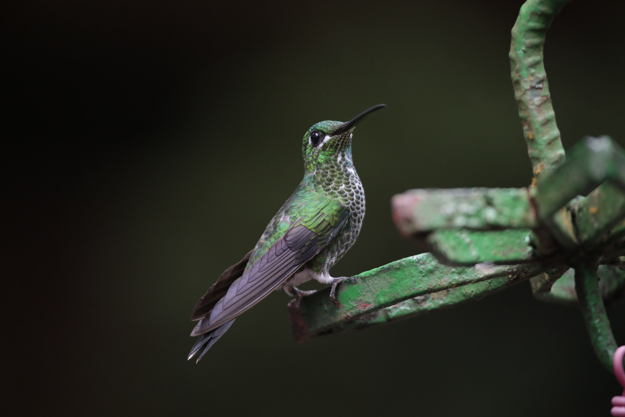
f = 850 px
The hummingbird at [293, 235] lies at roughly 33.3cm from the camera.
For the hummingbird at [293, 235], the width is 3.7cm.
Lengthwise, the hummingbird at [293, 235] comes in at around 12.7cm.
